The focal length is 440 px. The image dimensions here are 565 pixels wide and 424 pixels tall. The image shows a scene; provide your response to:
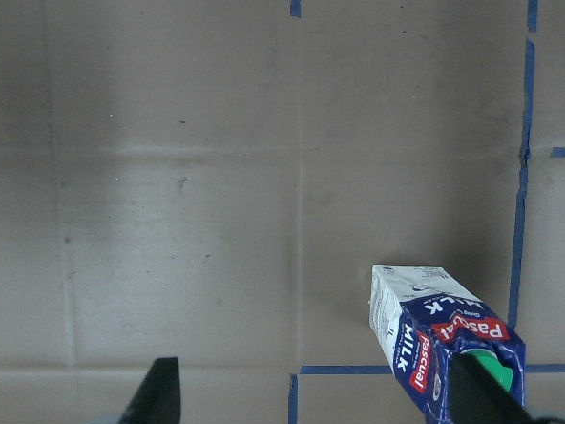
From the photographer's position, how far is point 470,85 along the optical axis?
0.446 m

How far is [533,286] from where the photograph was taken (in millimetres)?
479

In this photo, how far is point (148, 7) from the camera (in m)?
0.432

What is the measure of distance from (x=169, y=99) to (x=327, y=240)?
21.9 centimetres

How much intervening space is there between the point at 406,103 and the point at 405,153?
0.166 ft

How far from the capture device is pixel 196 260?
472 millimetres

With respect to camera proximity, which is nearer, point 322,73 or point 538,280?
point 322,73

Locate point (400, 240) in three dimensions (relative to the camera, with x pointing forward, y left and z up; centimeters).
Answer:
(47.1, -12.6, -3.0)

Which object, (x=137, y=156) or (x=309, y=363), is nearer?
(x=137, y=156)

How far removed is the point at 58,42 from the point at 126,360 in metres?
0.341

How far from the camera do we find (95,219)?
46.5cm

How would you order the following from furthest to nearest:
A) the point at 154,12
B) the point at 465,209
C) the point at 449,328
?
1. the point at 465,209
2. the point at 154,12
3. the point at 449,328

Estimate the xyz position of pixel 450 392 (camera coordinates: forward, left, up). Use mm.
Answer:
(145, -55, -59)

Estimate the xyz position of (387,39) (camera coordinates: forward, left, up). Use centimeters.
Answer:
(43.9, -10.6, 17.3)

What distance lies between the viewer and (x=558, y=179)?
46.1cm

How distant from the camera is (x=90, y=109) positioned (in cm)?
44.7

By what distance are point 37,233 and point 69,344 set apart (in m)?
0.126

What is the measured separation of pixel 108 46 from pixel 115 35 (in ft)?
0.041

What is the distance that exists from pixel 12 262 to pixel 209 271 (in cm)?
21.0

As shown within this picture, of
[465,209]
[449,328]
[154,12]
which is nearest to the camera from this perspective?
[449,328]

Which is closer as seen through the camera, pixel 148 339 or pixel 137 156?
pixel 137 156

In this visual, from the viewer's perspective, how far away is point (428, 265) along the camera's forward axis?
18.71 inches

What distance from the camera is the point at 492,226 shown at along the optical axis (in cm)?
46.9
